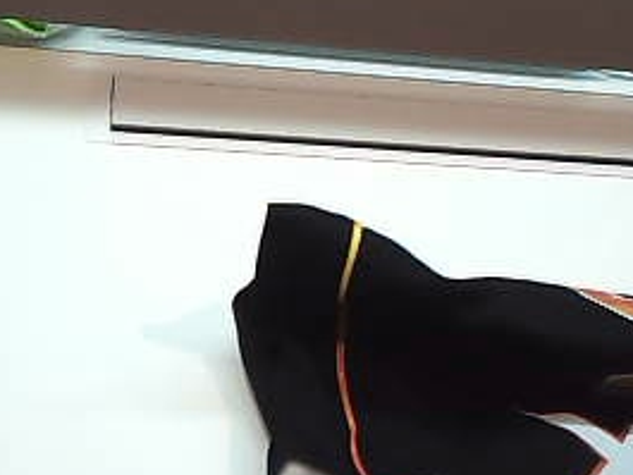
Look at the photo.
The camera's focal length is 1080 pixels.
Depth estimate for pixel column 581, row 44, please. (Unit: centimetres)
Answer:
79.1 centimetres
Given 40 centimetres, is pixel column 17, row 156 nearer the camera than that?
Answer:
No
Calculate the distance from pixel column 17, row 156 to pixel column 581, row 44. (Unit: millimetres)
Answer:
423 millimetres
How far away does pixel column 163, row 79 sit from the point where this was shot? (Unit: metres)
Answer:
0.717 metres
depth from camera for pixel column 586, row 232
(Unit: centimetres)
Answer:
59.6 centimetres
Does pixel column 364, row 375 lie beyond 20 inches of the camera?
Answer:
No
